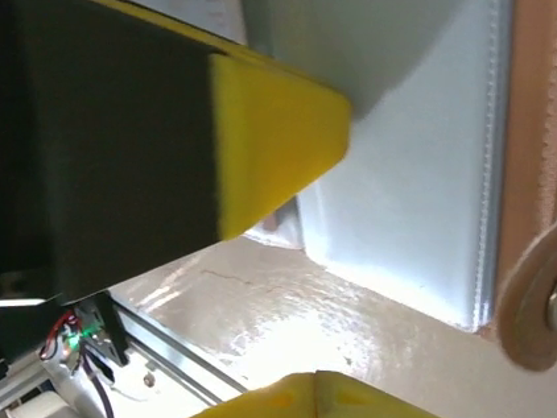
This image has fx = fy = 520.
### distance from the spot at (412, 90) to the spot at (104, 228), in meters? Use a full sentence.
The vector from the spot at (412, 90) to the spot at (104, 228) has a length of 0.069 m.

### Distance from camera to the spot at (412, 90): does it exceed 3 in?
Yes

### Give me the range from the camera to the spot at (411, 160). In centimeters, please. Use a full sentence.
Looking through the camera, the spot at (411, 160) is about 11.8 cm away.

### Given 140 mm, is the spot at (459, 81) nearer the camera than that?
Yes

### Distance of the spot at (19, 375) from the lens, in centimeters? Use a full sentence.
Along the camera's viewing axis, the spot at (19, 375) is 72.5 cm out.

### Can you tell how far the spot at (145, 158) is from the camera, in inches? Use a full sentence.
The spot at (145, 158) appears at a camera distance of 3.7 in.

